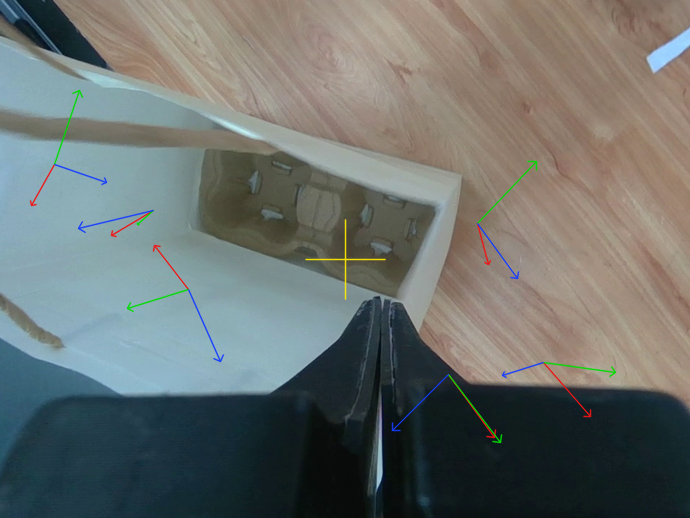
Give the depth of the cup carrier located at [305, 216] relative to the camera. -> The camera depth at the cup carrier located at [305, 216] is 41.6cm.
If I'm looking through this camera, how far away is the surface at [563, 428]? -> The z-distance from the camera to the surface at [563, 428] is 3.1cm.
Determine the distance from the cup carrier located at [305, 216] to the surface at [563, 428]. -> Going straight from the cup carrier located at [305, 216] to the surface at [563, 428] covers 39.1cm.
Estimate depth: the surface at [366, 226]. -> From the lens, the surface at [366, 226] is about 40.7cm away.
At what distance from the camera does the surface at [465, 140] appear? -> The distance between the lens and the surface at [465, 140] is 39.7cm.
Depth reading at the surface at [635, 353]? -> The surface at [635, 353] has a depth from the camera of 38.8cm.
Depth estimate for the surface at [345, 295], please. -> Judging by eye, the surface at [345, 295] is 39.1cm from the camera.
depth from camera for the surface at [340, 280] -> Relative to the camera, the surface at [340, 280] sits at a depth of 41.6cm.
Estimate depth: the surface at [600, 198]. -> Along the camera's viewing axis, the surface at [600, 198] is 37.6cm out.
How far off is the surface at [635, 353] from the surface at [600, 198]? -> Measured point to point, the surface at [600, 198] and the surface at [635, 353] are 14.1cm apart.
